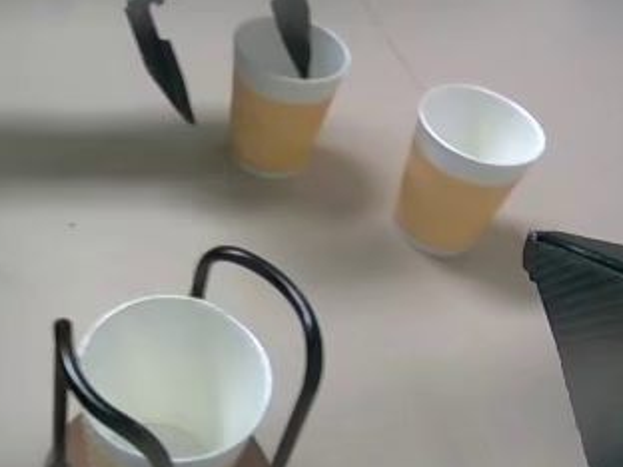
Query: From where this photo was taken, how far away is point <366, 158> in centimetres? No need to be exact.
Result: about 53 centimeters
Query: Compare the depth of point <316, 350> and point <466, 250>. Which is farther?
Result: point <466, 250>
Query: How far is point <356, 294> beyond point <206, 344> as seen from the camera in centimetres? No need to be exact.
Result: about 16 centimeters
